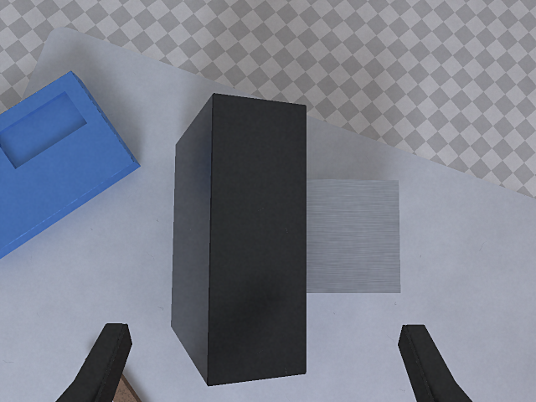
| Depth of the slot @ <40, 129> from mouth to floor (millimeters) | 4 |
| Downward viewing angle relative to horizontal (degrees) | 84 |
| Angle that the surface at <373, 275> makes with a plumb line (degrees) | 90 |
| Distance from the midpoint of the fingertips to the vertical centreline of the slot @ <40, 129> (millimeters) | 171 |
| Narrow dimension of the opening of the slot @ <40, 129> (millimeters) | 26 |
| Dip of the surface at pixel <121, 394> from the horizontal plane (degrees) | 0 |
